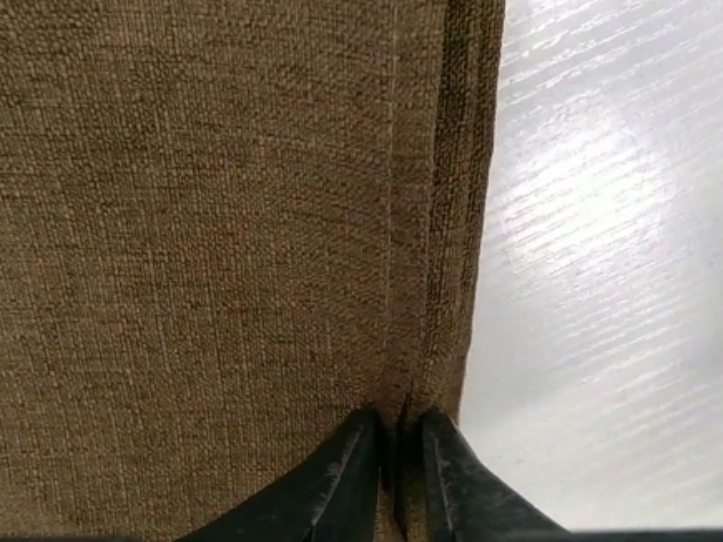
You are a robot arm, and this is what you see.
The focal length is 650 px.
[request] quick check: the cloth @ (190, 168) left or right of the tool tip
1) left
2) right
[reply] 1
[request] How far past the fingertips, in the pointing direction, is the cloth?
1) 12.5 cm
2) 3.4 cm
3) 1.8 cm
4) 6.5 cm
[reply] 3
